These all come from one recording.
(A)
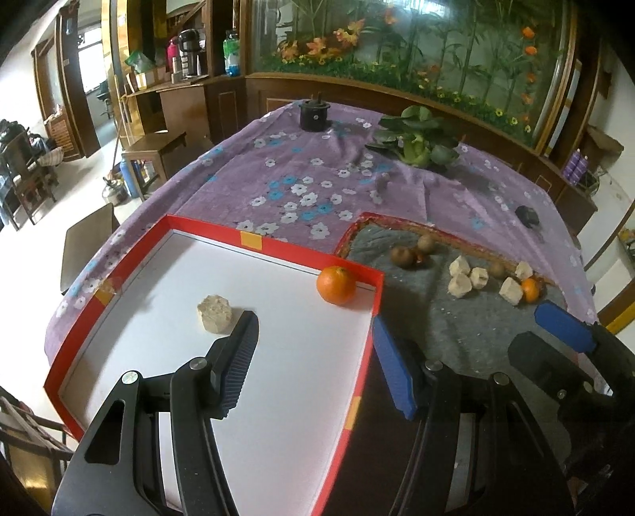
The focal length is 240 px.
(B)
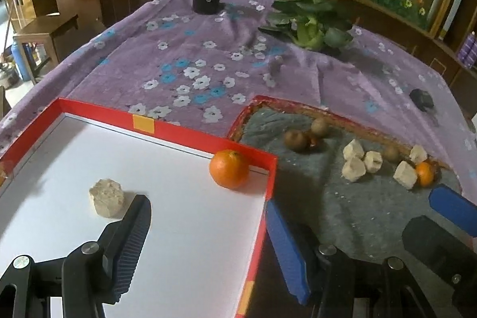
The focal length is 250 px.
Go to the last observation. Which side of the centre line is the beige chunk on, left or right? left
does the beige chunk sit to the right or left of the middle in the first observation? left
